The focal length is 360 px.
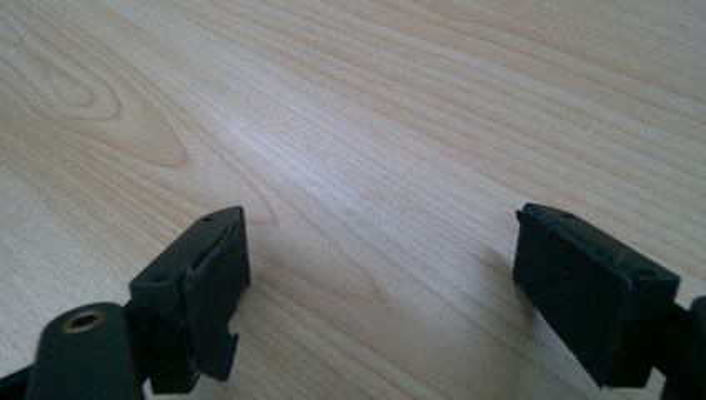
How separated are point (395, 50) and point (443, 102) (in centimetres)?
3.4

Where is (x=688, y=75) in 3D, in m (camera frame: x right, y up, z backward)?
(0.140, 0.052, -0.150)

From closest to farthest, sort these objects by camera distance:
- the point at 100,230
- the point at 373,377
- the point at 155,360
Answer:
the point at 155,360, the point at 373,377, the point at 100,230

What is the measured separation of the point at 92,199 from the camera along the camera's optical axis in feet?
0.418

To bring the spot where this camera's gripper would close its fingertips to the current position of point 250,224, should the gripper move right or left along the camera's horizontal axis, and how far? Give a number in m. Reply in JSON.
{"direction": "left", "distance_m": 0.043}

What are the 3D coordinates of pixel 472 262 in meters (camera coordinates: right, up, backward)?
(0.038, -0.020, -0.116)

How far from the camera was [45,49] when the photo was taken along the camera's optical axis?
0.160 meters

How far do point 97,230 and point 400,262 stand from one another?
103 mm

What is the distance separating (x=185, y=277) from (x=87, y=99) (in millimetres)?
128

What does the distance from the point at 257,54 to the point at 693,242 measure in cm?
17.6

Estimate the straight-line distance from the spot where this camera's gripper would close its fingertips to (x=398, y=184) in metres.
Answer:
0.022

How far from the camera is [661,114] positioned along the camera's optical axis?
5.55 inches

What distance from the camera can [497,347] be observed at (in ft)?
0.343

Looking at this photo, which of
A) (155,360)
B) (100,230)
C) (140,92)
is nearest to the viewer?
(155,360)

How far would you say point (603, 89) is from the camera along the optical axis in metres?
0.147

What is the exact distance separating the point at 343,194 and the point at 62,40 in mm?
150

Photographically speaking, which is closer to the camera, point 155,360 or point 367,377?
point 155,360

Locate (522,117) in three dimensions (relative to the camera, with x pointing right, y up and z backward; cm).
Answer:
(6.7, 3.2, -14.2)

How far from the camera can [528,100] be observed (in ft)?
0.476

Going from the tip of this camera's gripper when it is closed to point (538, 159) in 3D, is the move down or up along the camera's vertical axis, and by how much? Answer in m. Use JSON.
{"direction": "up", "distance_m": 0.021}

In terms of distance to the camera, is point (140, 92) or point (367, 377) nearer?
point (367, 377)

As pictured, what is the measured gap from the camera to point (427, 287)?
0.113 metres

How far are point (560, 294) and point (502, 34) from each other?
13.0cm

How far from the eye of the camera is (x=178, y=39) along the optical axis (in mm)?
163

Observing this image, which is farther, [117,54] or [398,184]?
[117,54]

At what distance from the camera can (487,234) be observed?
0.394 ft

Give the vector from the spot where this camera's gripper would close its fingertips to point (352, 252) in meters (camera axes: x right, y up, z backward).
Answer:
(-0.009, -0.011, -0.006)
